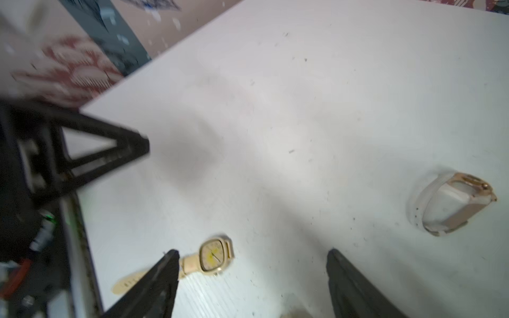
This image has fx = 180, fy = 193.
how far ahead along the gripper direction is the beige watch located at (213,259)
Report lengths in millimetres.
68 millimetres.
